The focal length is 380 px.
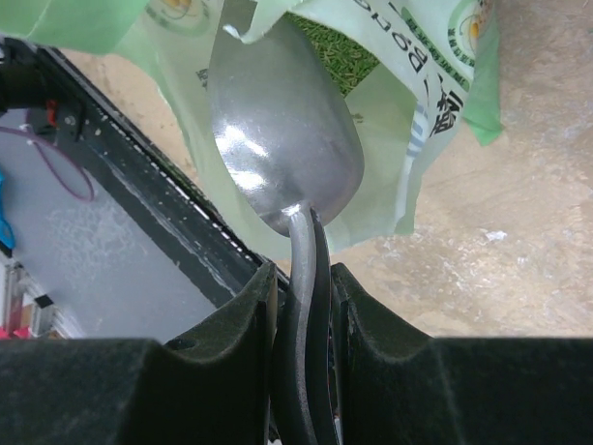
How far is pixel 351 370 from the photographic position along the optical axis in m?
0.081

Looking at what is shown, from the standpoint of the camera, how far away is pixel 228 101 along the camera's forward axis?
0.136m

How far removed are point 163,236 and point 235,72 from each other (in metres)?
0.463

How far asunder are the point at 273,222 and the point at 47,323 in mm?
952

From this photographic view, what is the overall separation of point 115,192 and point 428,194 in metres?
0.470

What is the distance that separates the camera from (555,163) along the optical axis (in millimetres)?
288

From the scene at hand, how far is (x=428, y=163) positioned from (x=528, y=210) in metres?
0.187

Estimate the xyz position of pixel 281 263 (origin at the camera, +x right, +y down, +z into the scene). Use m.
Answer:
(-0.018, 0.050, 0.467)

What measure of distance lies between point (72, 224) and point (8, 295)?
1.230 feet

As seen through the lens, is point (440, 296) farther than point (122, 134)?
No

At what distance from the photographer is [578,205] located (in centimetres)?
28.8

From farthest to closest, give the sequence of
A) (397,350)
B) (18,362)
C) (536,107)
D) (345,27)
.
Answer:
(536,107) → (345,27) → (397,350) → (18,362)

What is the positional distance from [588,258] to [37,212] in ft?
2.869

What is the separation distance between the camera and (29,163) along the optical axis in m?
0.707

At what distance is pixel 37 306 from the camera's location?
846 millimetres

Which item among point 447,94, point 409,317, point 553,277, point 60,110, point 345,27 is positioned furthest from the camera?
point 60,110

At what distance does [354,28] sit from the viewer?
11.1 cm

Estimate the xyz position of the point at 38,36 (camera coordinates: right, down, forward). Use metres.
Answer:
(-0.069, -0.050, 0.103)

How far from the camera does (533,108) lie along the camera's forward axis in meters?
0.286

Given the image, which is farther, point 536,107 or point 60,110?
point 60,110

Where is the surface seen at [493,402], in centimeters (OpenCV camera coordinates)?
(1.6, 1.5, 3.0)

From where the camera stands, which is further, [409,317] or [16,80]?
[16,80]

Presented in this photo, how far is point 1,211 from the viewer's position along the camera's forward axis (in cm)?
83.2
